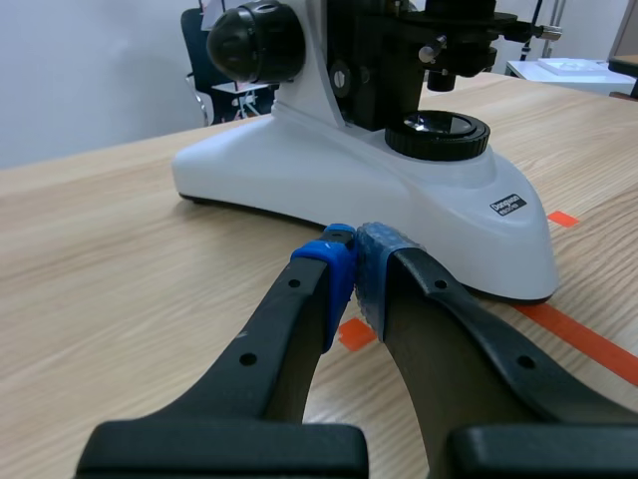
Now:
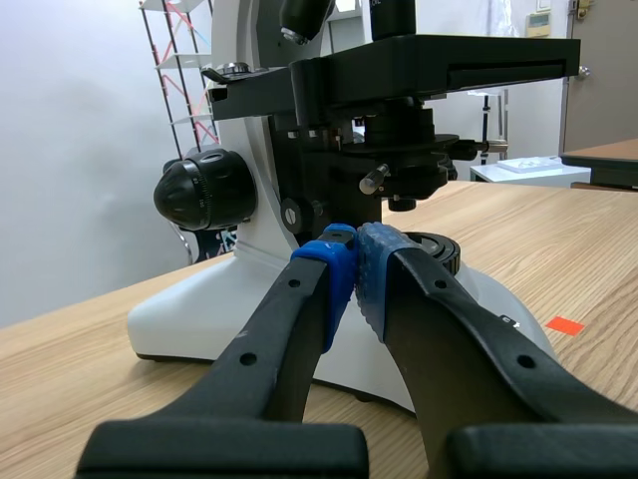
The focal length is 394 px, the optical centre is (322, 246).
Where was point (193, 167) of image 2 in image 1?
[248, 15]
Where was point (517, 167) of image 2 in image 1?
[559, 68]
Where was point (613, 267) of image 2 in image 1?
[623, 177]
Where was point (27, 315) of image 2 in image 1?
[46, 159]
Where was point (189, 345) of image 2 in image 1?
[230, 191]
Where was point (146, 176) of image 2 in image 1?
[161, 24]
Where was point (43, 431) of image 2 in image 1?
[108, 244]
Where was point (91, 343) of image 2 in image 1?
[134, 182]
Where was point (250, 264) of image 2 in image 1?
[289, 125]
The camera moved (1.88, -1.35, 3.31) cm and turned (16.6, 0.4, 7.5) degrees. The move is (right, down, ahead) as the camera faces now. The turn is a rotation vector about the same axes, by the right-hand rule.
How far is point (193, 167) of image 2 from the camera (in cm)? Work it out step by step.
In image 1: (248, 15)
Lens distortion: small
Without the rotation = (248, 15) rotated by (-16.6, -0.4, -7.5) degrees = (234, 159)
Shift in x = 234 − 193 = 41 px
Pixels from centre = 234 − 322 = -88 px
Depth = (focal length × move right − pixels from centre × move ahead) ÷ shift = (394 × 1.88 − (-88) × 3.31) ÷ 41 = (740.72 − (-291.28)) ÷ 41 = 1032 ÷ 41 = 25.2 cm
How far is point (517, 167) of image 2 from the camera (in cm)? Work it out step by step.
In image 1: (559, 68)
Lens distortion: small
Without the rotation = (559, 68) rotated by (-16.6, -0.4, -7.5) degrees = (518, 167)
Shift in x = 518 − 517 = 1 px, too small to triangulate
Estimated depth ≈ 180.3 cm
